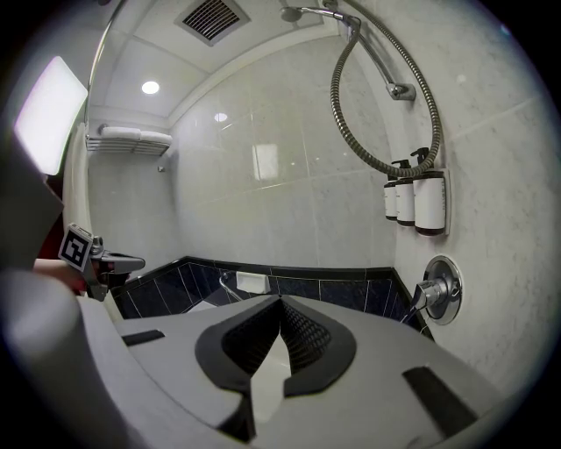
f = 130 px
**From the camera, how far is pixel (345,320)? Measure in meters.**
0.063 m

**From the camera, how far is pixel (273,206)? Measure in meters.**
0.611 m

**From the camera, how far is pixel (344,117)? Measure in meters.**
0.404 m

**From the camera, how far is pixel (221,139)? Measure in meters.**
0.640 m

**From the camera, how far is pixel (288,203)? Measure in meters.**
0.578 m

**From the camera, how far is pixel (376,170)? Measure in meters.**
0.414 m

